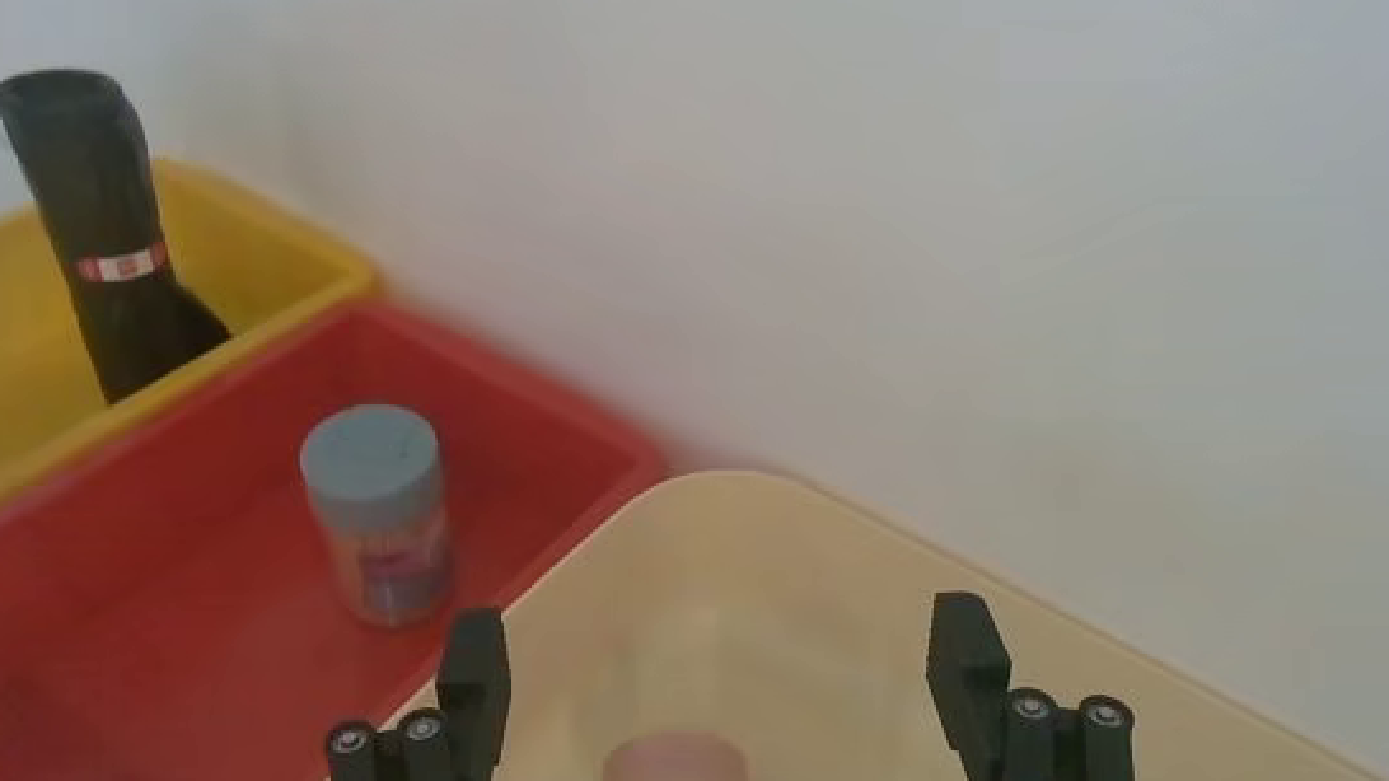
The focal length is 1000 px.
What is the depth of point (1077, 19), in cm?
23.6
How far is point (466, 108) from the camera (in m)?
0.39
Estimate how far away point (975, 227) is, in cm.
28.4
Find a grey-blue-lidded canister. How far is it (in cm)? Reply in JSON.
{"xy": [372, 464], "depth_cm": 35.8}
